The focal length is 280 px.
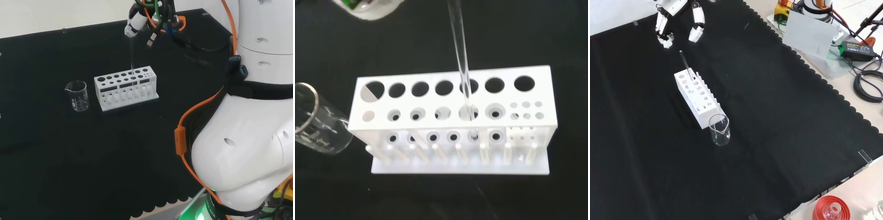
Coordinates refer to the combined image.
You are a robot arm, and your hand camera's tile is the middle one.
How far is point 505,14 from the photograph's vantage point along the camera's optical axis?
46.0 centimetres

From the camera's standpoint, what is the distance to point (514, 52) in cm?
42.7

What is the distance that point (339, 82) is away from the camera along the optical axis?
461 mm

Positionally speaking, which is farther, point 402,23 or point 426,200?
point 402,23

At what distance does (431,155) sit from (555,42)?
0.248 metres

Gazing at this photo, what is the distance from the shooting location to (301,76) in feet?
1.578

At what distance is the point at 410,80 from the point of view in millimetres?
332

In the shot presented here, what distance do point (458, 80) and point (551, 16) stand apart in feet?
0.745

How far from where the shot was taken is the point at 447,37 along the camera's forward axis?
0.462 meters

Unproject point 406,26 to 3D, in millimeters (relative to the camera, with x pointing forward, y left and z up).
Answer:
(488, 63, 146)

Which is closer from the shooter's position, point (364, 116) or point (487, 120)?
point (487, 120)

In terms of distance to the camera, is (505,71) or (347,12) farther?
(347,12)

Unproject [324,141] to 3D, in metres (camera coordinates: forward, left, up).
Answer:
(0.370, 0.155, -0.041)

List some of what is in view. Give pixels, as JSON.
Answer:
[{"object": "glass rod", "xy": [461, 59]}]

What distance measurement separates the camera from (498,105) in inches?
11.95

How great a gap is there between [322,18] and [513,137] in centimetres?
41.8

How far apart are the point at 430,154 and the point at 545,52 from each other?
22.7 centimetres

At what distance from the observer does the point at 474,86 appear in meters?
0.327
